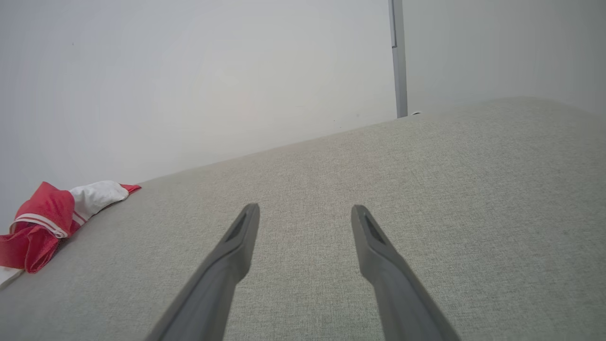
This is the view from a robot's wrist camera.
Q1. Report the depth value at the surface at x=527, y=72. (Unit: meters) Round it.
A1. About 0.58 m.

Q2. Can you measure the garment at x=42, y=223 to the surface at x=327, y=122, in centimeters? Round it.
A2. About 63 cm.

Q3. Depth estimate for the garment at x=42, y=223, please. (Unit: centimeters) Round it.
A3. About 36 cm.

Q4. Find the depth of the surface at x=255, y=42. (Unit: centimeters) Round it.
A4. About 56 cm.

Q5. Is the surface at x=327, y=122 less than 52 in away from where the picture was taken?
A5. Yes.

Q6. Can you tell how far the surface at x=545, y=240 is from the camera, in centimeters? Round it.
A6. About 18 cm.

